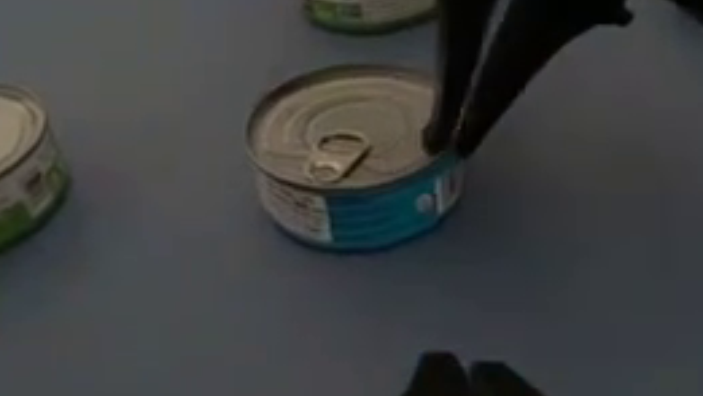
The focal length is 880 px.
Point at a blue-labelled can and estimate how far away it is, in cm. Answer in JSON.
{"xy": [356, 192], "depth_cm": 31.3}
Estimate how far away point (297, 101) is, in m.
0.351
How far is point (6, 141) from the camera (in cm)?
34.9
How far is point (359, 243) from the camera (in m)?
0.328
